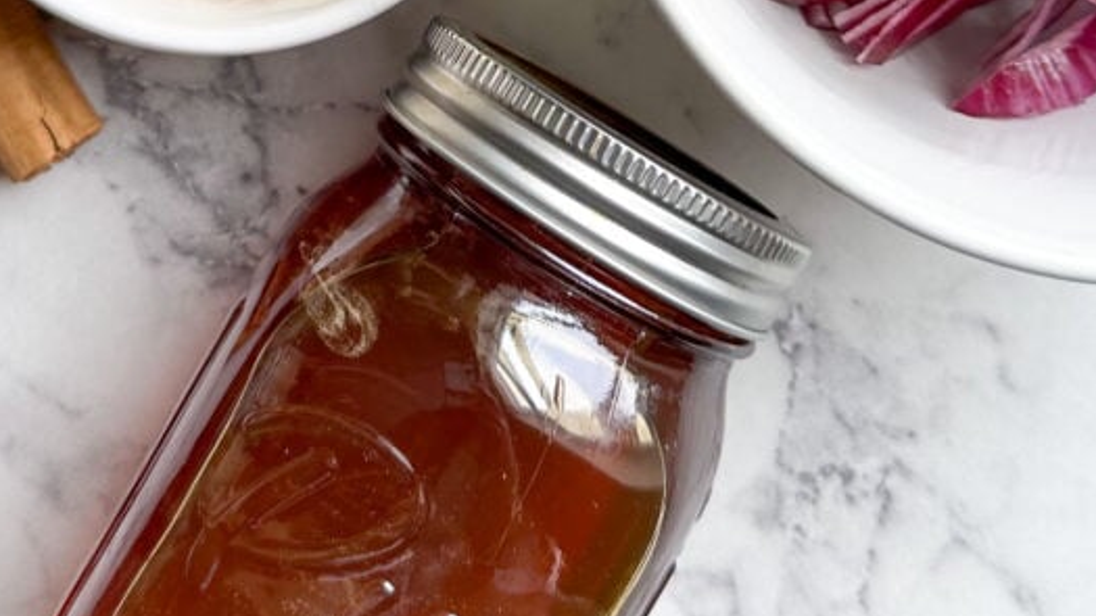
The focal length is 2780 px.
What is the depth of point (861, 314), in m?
0.523
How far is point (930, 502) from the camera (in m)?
0.524
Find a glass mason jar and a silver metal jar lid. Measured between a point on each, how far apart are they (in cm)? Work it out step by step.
Glass mason jar: at (397, 523), depth ≈ 47.0 cm
Silver metal jar lid: at (596, 182), depth ≈ 45.1 cm
Gap in the image plane ≈ 6.8 cm
Depth gap = 47.0 - 45.1 = 1.9 cm
Distance = sqrt(gap in the image plane^2 + depth gap^2) = sqrt(6.8^2 + 1.9^2) = 7.1 cm
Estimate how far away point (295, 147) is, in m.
0.522
